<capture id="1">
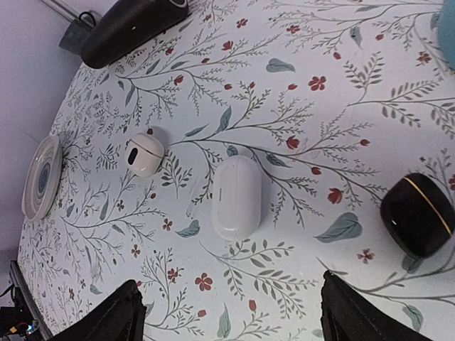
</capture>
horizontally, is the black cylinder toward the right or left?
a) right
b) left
b) left
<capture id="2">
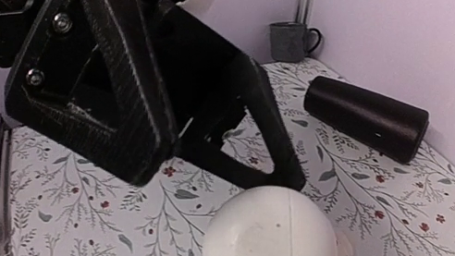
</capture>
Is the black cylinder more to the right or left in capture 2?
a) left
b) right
b) right
